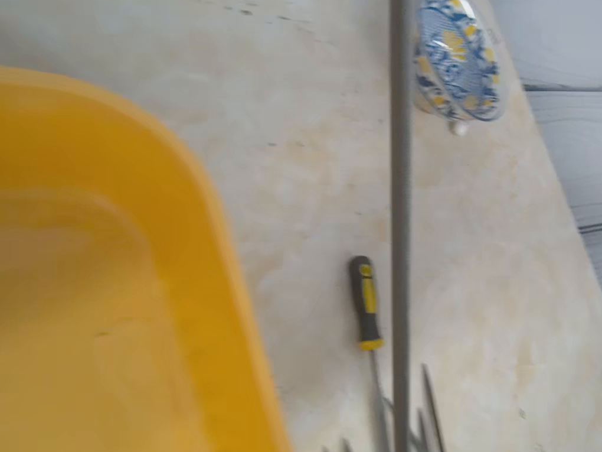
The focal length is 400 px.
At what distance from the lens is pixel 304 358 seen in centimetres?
24.5

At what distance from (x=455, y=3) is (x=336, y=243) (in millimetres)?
269

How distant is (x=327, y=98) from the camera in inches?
12.62

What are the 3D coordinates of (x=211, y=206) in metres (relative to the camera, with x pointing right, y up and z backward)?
(-0.034, 0.007, -0.173)

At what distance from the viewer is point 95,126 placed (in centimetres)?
17.5

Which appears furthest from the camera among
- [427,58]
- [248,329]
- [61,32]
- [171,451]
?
[427,58]

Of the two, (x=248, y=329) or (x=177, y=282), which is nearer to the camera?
(x=248, y=329)

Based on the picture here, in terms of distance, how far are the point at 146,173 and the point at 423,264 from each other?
0.222m

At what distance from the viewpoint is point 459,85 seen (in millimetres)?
372

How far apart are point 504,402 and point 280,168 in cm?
28.1

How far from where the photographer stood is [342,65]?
34.0 centimetres

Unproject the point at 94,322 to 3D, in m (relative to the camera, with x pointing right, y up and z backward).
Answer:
(-0.088, -0.041, -0.197)

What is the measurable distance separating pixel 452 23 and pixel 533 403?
0.367m

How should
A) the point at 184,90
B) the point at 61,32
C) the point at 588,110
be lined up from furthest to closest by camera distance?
the point at 588,110 → the point at 184,90 → the point at 61,32

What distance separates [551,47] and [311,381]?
1.789 feet

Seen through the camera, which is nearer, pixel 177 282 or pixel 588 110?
pixel 177 282

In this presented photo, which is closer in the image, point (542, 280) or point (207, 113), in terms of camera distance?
point (207, 113)

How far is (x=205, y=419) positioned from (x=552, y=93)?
1.932 feet

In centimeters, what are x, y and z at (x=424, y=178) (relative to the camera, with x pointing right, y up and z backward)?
(11.6, 4.2, -35.8)

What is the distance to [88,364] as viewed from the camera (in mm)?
191

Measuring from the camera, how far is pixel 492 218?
40.0 centimetres

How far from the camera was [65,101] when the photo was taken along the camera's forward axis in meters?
0.163

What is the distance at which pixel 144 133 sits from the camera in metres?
0.174
